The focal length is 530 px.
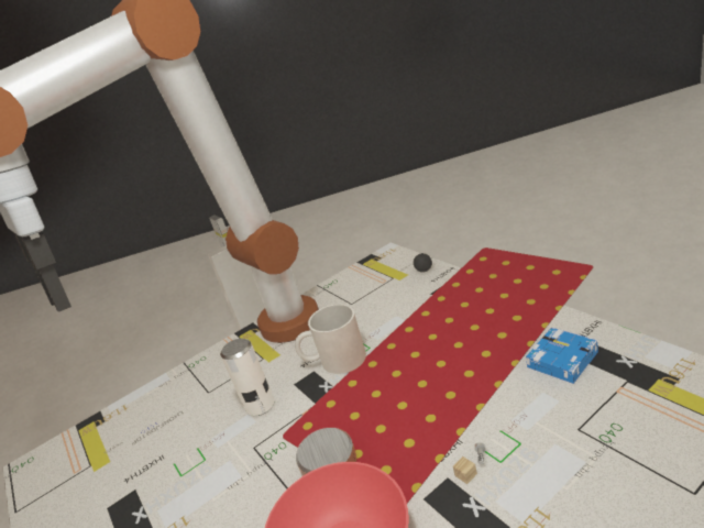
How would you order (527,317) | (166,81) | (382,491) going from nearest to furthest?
(382,491) → (166,81) → (527,317)

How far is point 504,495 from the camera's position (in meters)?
0.675

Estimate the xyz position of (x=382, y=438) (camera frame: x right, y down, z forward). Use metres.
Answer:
(0.046, 0.263, 0.803)

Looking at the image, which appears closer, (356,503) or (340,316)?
(356,503)

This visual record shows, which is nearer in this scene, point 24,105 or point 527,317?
point 24,105

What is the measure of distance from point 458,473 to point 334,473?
0.164m

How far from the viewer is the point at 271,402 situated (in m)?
0.918

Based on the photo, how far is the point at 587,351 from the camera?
2.704 ft

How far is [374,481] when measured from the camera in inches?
27.31

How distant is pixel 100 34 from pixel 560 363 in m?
0.837

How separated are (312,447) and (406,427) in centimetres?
14.6

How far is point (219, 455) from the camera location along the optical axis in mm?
855

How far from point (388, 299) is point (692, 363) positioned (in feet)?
1.816

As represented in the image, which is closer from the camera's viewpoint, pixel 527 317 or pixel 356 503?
pixel 356 503

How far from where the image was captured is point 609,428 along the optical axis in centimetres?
72.4

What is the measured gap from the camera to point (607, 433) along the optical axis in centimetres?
71.7

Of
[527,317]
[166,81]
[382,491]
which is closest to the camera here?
[382,491]

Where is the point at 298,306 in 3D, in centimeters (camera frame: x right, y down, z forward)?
(-11.0, 8.7, 109.7)

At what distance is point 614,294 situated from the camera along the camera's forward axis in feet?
7.279

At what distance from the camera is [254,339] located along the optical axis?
1.126 m

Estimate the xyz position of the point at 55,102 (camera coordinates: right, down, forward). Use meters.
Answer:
(-0.418, -0.227, 0.750)

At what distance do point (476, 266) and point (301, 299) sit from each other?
0.386 metres

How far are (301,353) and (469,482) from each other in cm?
38.0
